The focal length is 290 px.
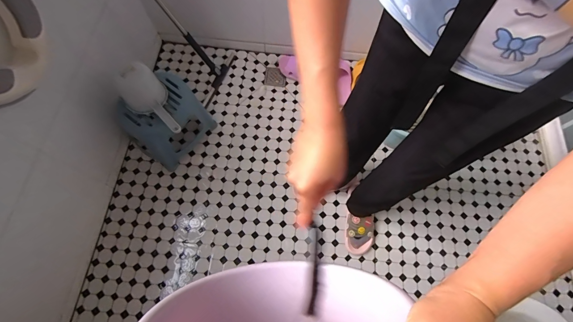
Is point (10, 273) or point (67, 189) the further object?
point (67, 189)

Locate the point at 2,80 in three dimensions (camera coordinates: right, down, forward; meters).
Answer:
(-0.594, -0.168, 0.609)

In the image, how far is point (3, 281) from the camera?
0.812 metres

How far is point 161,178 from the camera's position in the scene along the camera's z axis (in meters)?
0.529

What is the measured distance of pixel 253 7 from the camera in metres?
1.279

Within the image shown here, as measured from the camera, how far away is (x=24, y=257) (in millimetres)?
864

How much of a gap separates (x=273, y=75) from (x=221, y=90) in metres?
0.256

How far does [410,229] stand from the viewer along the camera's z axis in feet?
1.655

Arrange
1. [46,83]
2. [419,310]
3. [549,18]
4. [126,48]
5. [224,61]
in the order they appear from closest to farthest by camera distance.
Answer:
[419,310] → [549,18] → [46,83] → [126,48] → [224,61]

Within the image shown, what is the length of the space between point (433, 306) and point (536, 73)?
317 millimetres

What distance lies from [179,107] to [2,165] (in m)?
0.507

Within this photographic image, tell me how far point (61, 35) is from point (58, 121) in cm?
26.3

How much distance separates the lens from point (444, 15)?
1.170 ft

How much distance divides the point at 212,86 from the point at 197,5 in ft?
1.117

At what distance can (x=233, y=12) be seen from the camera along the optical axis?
4.226 feet

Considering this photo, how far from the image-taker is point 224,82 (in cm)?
133.1

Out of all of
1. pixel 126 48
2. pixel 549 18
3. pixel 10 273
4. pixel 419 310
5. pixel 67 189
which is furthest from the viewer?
pixel 126 48

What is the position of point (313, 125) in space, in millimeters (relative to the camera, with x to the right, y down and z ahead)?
(30, -41, 331)

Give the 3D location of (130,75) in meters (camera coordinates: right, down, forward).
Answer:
(-0.495, -0.271, 0.925)

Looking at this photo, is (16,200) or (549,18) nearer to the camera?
(549,18)

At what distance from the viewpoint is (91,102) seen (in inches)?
37.59

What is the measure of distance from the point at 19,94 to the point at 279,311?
2.421ft

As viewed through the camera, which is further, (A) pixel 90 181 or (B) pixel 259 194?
(A) pixel 90 181
